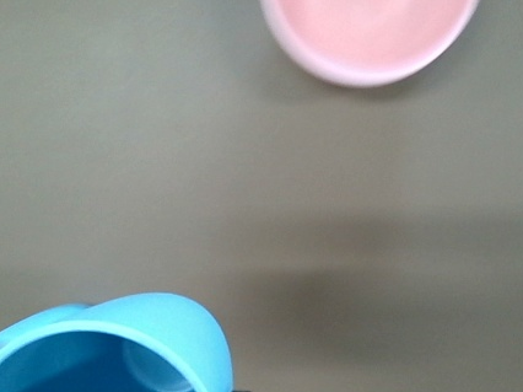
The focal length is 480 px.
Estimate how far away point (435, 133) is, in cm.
36.2
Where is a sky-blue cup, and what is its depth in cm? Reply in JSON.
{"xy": [106, 377], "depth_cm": 20.1}
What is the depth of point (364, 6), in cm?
33.5
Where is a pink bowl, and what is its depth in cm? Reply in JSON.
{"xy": [362, 17], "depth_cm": 33.6}
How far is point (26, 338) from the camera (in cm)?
13.0
